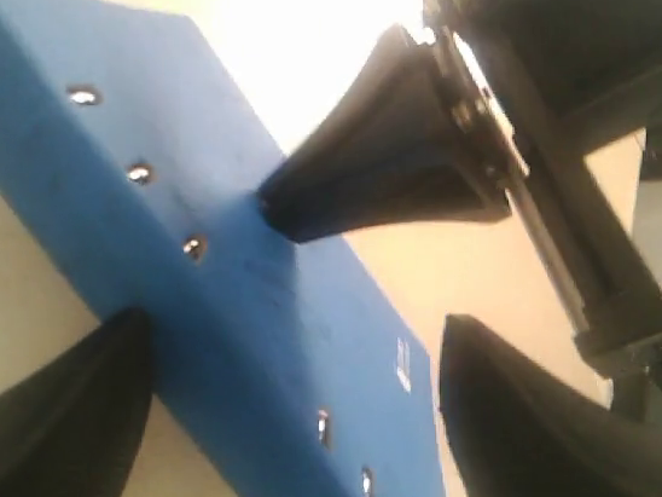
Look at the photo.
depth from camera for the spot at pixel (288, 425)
Approximately 0.120 m
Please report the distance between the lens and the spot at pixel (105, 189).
Approximately 0.110 m
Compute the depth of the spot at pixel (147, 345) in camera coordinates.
Approximately 0.108 m
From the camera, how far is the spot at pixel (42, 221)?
Approximately 0.112 m
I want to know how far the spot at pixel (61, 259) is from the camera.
Approximately 0.115 m
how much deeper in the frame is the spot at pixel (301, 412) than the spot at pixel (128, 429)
Approximately 0.022 m
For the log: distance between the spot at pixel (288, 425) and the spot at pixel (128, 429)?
Approximately 0.033 m
